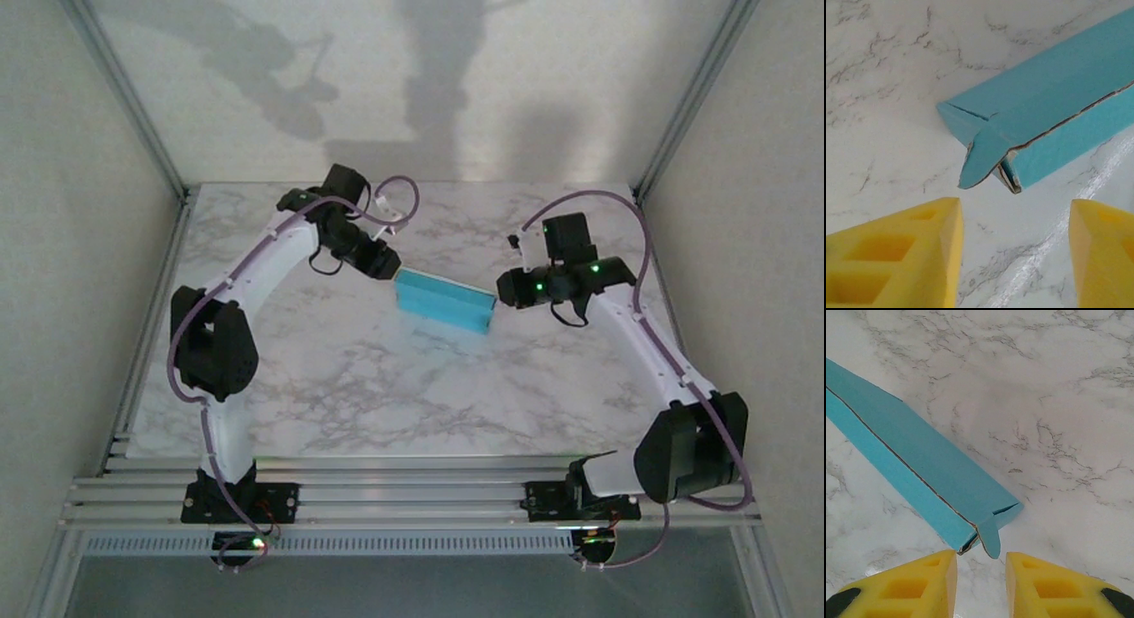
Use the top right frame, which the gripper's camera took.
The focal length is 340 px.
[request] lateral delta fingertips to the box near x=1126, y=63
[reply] right by 1.7 in
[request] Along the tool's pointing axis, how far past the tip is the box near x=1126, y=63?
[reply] 2.4 in
